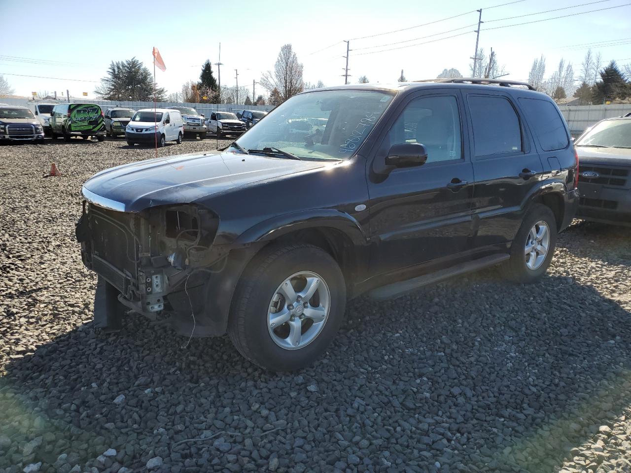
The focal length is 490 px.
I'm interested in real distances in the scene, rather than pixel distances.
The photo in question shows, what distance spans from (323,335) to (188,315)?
0.97 metres

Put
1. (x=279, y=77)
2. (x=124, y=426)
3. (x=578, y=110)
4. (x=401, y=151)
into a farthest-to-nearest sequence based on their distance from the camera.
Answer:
(x=279, y=77)
(x=578, y=110)
(x=401, y=151)
(x=124, y=426)

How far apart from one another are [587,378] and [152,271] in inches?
121

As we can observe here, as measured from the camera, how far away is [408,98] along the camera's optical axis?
3.87 metres

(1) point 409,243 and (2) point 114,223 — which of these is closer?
(2) point 114,223

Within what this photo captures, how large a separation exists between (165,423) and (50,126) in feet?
86.3

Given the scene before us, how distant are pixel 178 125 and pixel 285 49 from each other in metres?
43.7

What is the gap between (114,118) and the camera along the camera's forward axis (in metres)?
27.2

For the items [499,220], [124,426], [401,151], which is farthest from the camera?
[499,220]

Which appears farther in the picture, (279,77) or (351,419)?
(279,77)

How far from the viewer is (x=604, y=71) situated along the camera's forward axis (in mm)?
56906

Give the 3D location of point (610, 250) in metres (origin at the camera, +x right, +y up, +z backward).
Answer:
(4.20, -0.19, -6.93)

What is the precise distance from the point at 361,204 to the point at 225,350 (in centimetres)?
149

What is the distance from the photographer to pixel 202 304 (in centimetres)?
302

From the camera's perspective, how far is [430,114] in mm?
4066

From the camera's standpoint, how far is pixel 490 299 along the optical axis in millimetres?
4863

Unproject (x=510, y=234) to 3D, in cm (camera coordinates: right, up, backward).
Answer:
(195, 2, -486)

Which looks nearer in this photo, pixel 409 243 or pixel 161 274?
pixel 161 274

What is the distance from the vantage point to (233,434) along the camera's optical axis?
2.76m

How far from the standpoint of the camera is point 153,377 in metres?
3.28

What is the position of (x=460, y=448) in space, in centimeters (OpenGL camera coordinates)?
(81, -119, -273)

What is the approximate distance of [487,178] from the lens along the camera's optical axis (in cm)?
438

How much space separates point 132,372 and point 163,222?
3.66 ft
